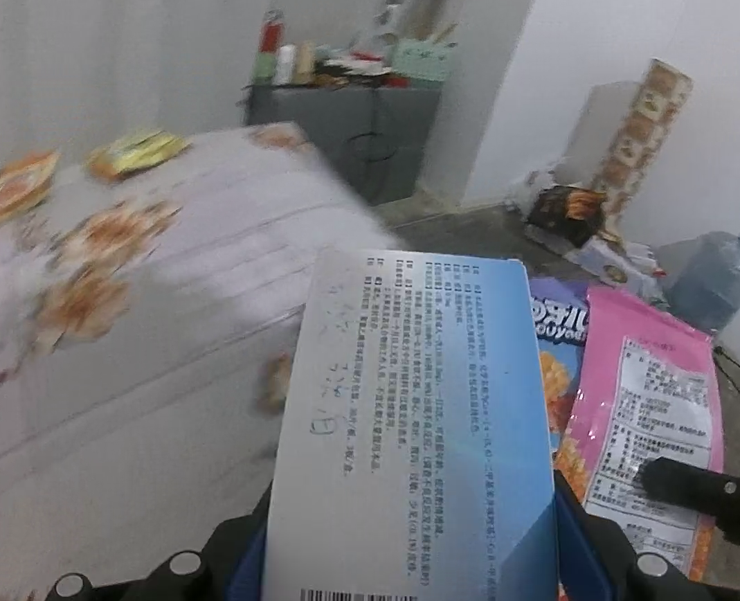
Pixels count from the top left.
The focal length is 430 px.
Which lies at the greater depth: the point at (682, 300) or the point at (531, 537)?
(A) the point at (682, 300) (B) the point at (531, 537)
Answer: A
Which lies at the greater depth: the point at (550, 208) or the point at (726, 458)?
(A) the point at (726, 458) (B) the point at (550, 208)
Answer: B
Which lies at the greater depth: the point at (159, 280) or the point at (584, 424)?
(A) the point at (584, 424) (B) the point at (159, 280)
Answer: B
